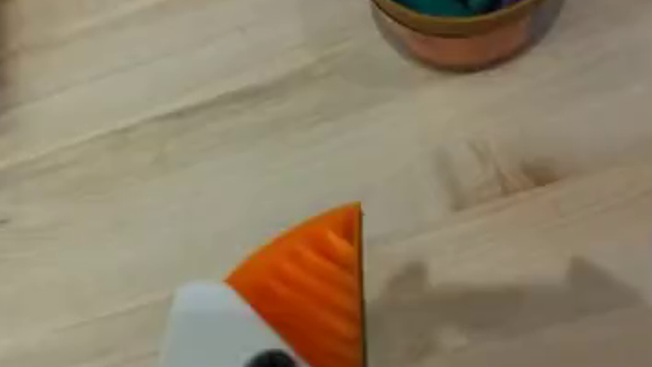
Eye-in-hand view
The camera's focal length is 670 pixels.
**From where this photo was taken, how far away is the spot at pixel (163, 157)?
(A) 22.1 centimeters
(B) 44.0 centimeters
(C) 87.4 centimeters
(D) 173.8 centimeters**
B

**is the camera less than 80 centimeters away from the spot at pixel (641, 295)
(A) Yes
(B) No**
A

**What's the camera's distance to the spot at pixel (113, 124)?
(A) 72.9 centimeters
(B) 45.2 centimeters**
B

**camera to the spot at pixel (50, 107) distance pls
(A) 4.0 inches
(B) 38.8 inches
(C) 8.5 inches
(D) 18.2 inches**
D

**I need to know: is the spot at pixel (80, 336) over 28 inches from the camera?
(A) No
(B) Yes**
A

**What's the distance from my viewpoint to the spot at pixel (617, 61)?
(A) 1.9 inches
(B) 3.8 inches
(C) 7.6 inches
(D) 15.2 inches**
D

